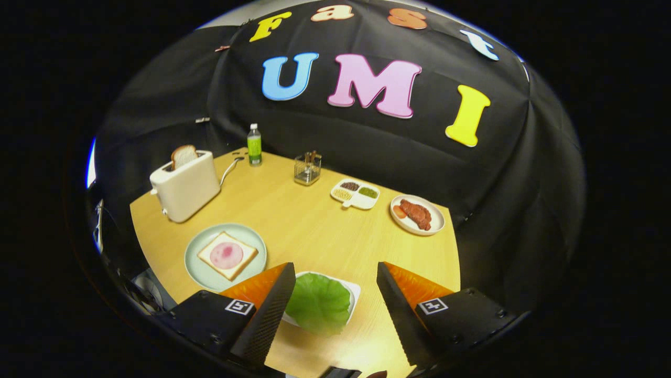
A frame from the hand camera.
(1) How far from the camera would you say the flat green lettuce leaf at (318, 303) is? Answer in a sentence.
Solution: Along the camera's viewing axis, the flat green lettuce leaf at (318, 303) is 0.244 meters out.
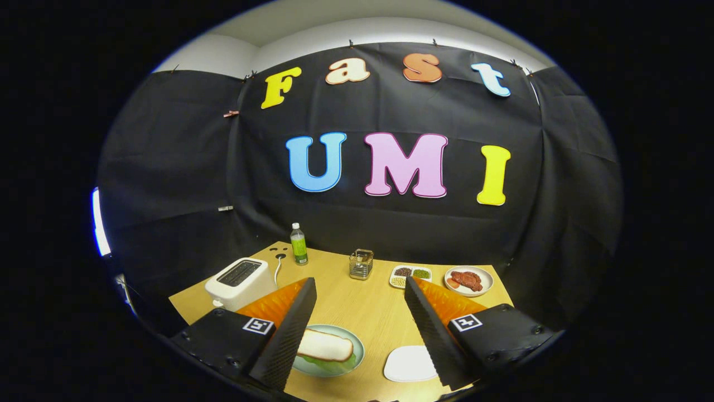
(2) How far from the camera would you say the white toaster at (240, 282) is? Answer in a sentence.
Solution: Along the camera's viewing axis, the white toaster at (240, 282) is 0.352 meters out.
